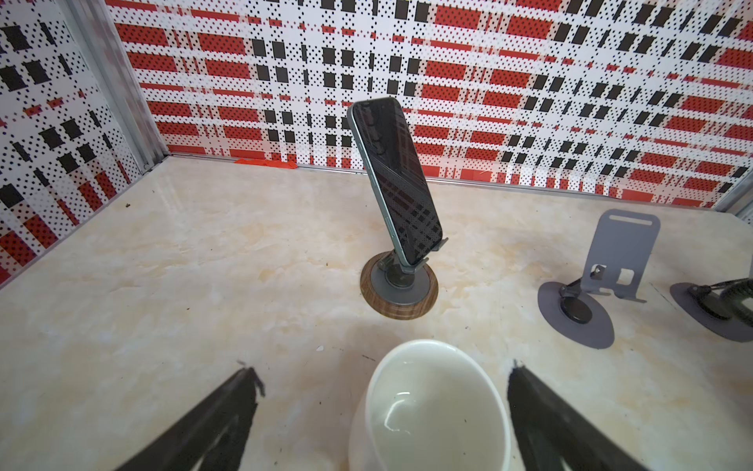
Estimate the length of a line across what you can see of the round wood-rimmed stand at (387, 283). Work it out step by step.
Physical size ≈ 9.1 cm
Opposite edges: (361, 274), (435, 300)
Size in the image = √((435 - 361)² + (300 - 274)²) = 78 px
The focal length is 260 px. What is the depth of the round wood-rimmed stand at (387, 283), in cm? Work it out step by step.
Depth = focal length × physical size / size in the image = 260 × 9.1 / 78 = 30.3 cm
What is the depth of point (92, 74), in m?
0.398
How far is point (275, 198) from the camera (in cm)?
41.9
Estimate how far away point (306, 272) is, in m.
0.319
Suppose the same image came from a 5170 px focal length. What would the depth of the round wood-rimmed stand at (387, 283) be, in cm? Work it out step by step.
Depth = focal length × physical size / size in the image = 5170 × 9.1 / 78 = 603.2 cm
